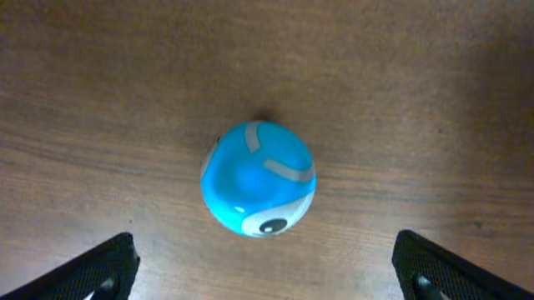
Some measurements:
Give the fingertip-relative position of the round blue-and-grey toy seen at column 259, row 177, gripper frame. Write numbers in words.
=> Left: zero centimetres / up: one centimetre / forward: three centimetres
